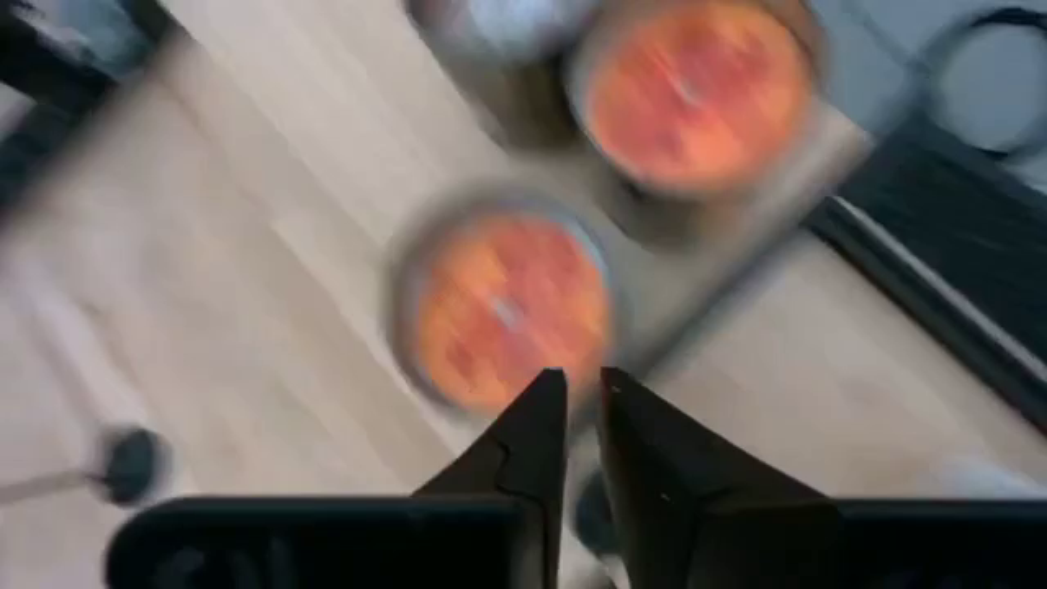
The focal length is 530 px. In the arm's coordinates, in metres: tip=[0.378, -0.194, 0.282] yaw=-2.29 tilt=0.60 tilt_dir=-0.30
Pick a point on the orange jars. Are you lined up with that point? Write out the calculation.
Orange jars: pixel (509, 311)
Going straight down, the gripper lands at: (646, 393)
Error right in the image ≈ -0.031 m
Error up in the image ≈ 0.026 m
Image right, in the arm's axes = (cos(yaw), sin(yaw)) = (cos(-2.29), sin(-2.29)) = (-0.659, -0.752)
Image up, in the arm's axes = (-sin(yaw), cos(yaw)) = (0.752, -0.659)
Move = error right × image right + error up × image up = -0.031 × (-0.659, -0.752) + 0.026 × (0.752, -0.659) = (0.040, 0.006) m
Target = tip + move = (0.378, -0.194) + (0.040, 0.006) = (0.418, -0.188) m
Length of the move = √(0.040² + 0.006²) = 0.040 m
Lined up (within 0.02 m)? 0.040 ≥ 0.02, so no
